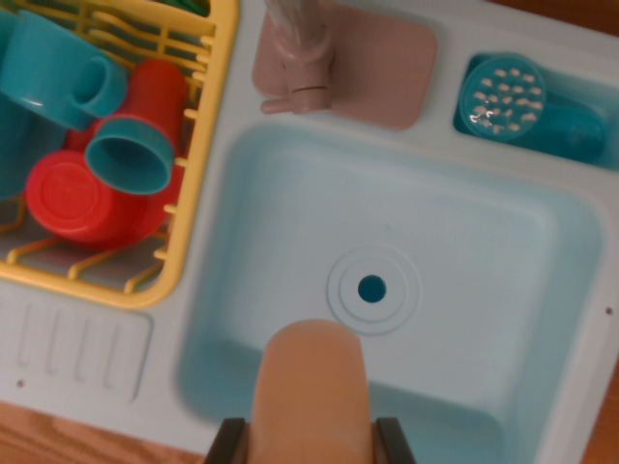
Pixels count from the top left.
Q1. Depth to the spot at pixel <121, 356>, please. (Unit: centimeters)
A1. Roughly 32.2 centimeters.

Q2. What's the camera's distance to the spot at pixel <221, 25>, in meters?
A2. I'd estimate 0.293 meters.

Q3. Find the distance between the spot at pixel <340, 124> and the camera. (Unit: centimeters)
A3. Roughly 30.2 centimeters from the viewpoint.

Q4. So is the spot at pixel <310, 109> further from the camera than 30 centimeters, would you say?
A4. No.

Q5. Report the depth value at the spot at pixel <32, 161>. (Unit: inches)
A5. Estimated at 13.4 inches.

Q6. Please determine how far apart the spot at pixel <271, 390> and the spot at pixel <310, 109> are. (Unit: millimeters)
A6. I'd say 141 millimeters.

